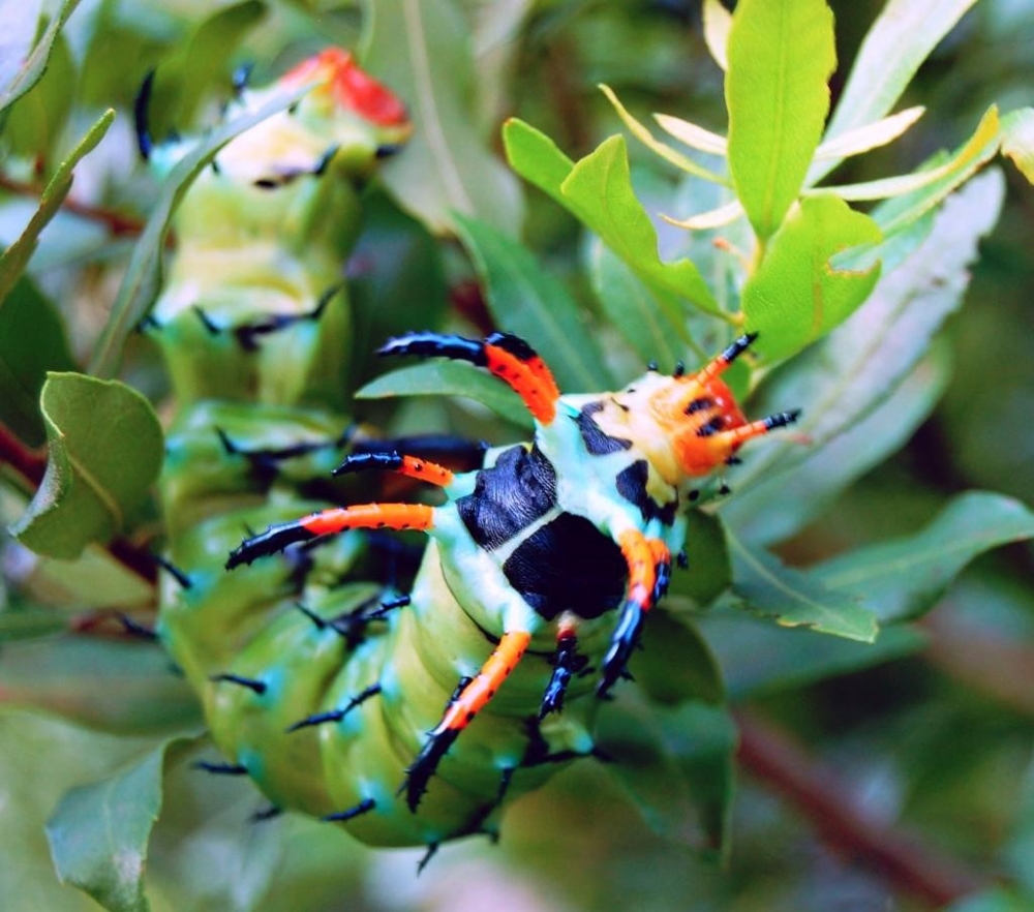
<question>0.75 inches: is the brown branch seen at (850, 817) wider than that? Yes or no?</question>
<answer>no</answer>
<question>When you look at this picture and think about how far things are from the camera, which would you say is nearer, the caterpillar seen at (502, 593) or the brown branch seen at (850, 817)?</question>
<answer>the caterpillar</answer>
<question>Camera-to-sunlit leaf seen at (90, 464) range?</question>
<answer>7.8 inches</answer>
